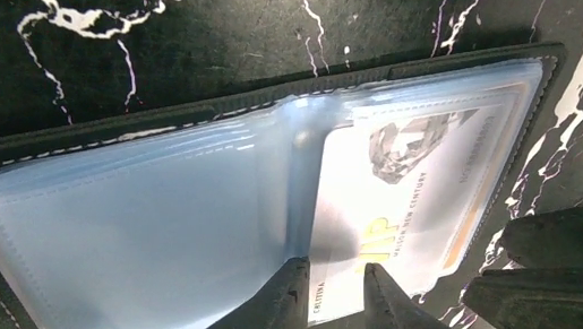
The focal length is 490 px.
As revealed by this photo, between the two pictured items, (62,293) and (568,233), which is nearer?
(62,293)

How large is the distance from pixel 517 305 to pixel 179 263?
90mm

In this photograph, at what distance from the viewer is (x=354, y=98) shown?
4.61 inches

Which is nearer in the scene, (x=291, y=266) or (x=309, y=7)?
(x=309, y=7)

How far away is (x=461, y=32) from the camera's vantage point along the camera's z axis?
124 millimetres

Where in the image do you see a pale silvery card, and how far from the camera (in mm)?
(414,184), 139 mm

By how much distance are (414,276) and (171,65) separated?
0.119 meters

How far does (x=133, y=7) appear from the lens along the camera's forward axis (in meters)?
0.092

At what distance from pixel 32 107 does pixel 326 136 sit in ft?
0.198

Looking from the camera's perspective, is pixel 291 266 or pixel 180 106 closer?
pixel 180 106

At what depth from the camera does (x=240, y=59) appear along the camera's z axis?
10.7 centimetres

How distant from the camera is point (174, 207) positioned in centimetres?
11.2

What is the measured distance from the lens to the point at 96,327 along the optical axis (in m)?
0.123

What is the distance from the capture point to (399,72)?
0.402ft

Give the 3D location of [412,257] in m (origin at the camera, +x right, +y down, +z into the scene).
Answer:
(0.043, 0.032, 0.166)

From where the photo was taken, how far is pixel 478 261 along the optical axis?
0.217 meters

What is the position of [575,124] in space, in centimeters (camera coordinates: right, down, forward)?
(10.5, -1.5, 17.3)

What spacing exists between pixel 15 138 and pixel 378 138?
0.078m
